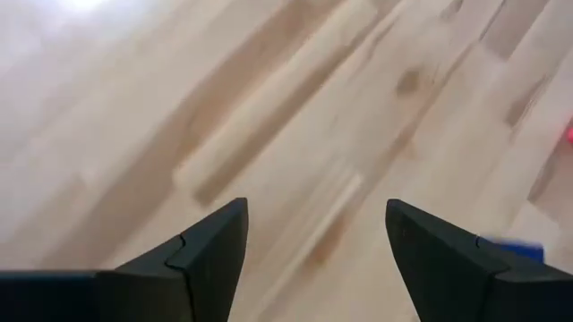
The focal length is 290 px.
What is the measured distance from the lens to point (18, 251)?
0.224 meters

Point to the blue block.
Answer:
[510,247]

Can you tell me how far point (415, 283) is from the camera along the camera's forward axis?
0.282ft

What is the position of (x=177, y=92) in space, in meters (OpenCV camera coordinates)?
(-0.103, -0.066, 0.269)

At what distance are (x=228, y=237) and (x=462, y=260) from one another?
0.058 metres

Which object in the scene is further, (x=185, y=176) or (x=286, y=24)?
(x=286, y=24)

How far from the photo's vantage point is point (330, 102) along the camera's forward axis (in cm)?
28.2

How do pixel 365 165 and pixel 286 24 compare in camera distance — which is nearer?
pixel 365 165

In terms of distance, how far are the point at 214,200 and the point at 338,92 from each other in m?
0.157

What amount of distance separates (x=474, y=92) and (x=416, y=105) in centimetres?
6.8

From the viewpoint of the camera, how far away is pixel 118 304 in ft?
0.123

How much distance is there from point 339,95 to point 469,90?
141 millimetres

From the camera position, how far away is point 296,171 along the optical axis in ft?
0.861

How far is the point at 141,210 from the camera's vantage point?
0.241m

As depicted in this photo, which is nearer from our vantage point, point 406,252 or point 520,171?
point 406,252

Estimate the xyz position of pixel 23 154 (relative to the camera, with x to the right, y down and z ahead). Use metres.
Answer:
(-0.223, -0.008, 0.241)

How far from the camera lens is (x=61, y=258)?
0.226 m

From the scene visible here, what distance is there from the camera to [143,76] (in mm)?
269
